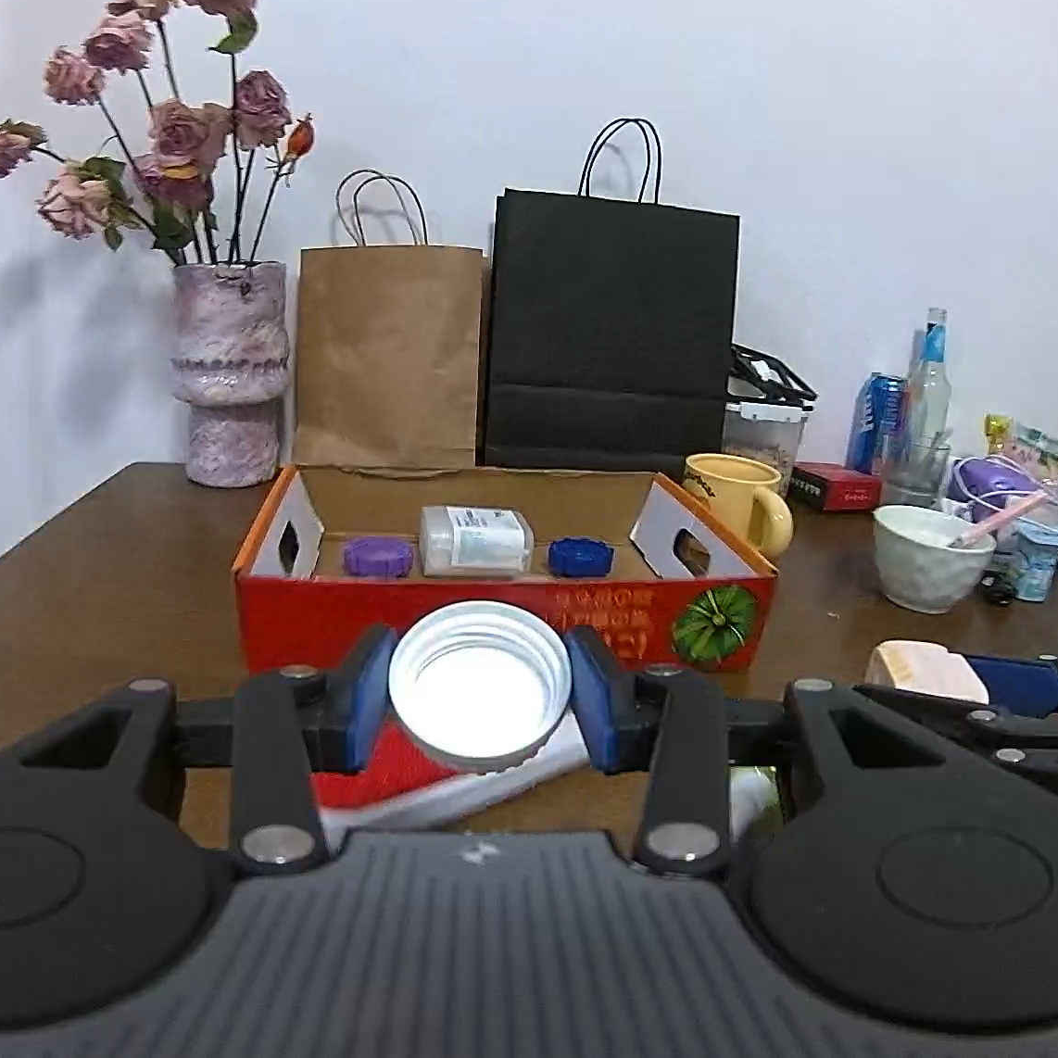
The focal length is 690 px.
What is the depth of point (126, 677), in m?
0.367
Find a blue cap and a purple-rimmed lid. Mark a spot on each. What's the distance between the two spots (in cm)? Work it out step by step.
Blue cap: pixel (571, 558), depth ~ 54.6 cm
Purple-rimmed lid: pixel (371, 554), depth ~ 52.6 cm
Difference across the image ~ 15.6 cm
Depth difference = 54.6 - 52.6 = 2.0 cm
Distance = sqrt(difference across the image**2 + depth difference**2) = sqrt(15.6**2 + 2.0**2) = 15.7 cm
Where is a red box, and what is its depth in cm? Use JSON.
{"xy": [828, 486], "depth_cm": 74.5}
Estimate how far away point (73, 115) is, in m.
0.688
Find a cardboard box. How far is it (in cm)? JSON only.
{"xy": [689, 591], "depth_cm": 39.8}
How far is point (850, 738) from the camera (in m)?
0.084
